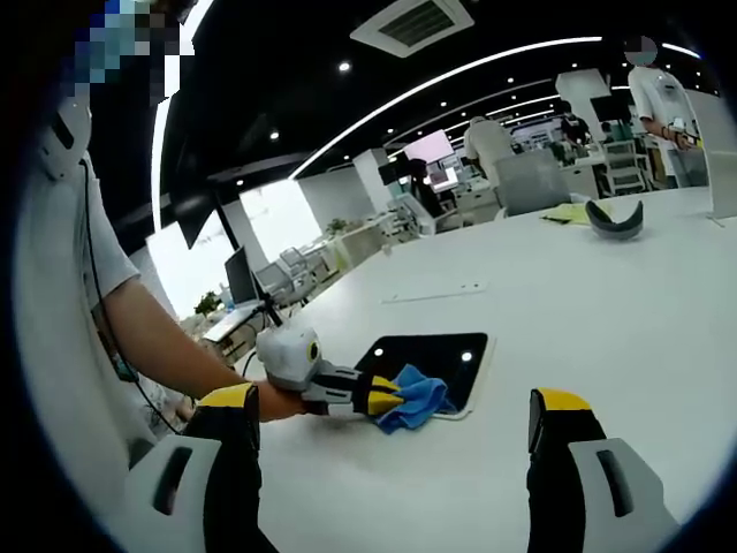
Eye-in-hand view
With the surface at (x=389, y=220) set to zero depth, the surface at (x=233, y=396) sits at -16.0 feet.
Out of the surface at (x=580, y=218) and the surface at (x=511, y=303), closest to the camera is the surface at (x=511, y=303).
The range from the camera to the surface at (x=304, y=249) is 15.9 feet.
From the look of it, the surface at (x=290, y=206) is 16.5 feet from the camera.
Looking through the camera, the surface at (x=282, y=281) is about 11.2 feet away.
